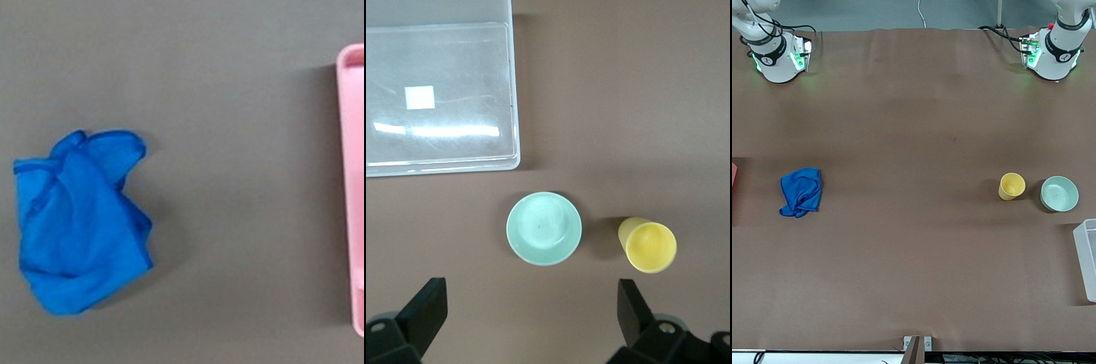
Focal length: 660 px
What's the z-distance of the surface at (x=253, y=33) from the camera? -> Around 60.4 centimetres.
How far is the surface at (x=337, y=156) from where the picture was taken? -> Around 60.6 centimetres.
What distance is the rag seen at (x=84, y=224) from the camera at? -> Around 62.0 centimetres.
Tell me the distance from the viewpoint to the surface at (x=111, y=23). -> Around 62.3 centimetres.
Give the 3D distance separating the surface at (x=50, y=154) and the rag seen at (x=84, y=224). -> Around 7.2 centimetres.
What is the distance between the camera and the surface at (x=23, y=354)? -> Around 68.6 centimetres.
